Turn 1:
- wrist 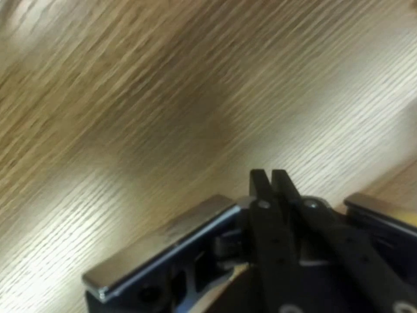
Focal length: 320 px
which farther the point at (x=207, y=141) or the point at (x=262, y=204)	the point at (x=207, y=141)
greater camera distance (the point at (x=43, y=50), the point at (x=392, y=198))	the point at (x=392, y=198)
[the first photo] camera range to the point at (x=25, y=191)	19.7 cm
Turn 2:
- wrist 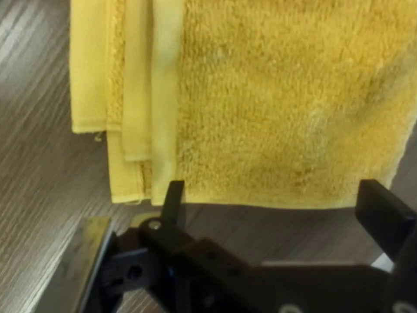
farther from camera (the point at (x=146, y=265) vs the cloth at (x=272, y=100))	the cloth at (x=272, y=100)
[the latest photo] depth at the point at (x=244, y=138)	17.4 cm
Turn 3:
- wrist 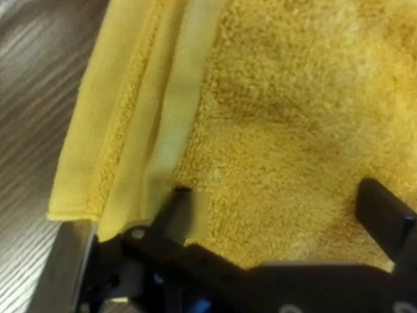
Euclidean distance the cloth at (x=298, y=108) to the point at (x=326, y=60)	2.2 cm
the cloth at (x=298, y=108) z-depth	13.5 cm
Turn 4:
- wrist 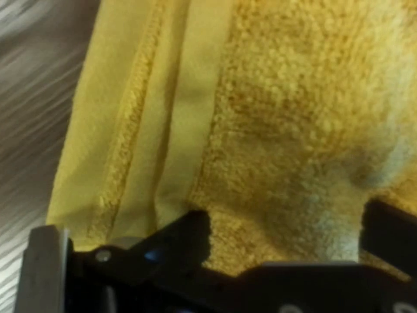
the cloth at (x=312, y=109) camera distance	11.8 cm
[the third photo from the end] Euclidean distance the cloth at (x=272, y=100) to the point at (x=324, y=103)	3.0 cm
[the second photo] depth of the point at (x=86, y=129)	16.0 cm
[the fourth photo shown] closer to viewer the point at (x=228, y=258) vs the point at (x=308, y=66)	the point at (x=308, y=66)
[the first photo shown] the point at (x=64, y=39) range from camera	15.7 cm
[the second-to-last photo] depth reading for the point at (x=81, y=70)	13.0 cm
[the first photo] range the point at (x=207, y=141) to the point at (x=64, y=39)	9.1 cm
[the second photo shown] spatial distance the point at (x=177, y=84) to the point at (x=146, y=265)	8.5 cm
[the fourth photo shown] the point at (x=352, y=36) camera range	11.2 cm
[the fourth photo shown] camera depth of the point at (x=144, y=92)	12.3 cm
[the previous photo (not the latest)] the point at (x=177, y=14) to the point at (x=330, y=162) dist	9.2 cm
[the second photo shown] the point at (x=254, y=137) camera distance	17.4 cm
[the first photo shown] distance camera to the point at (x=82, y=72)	16.5 cm
